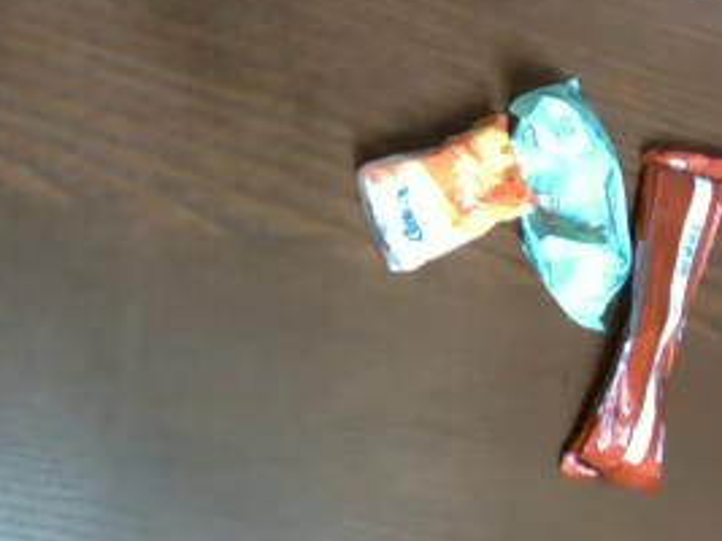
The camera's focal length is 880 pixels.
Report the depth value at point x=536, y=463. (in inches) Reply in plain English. The camera sees point x=536, y=463 at a depth of 17.8 in.
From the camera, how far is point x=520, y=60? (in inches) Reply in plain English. The camera depth at point x=520, y=60 is 18.1 in.
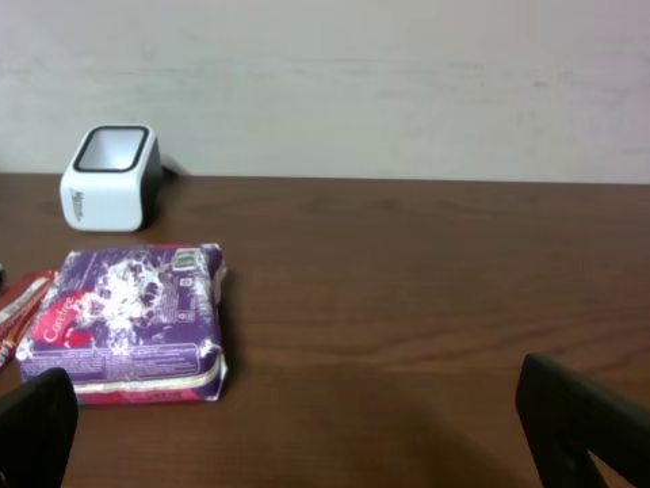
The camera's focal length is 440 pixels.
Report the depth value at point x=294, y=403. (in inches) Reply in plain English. The camera sees point x=294, y=403 at a depth of 11.4 in.
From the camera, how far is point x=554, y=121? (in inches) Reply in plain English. The camera depth at point x=554, y=121 is 22.6 in.
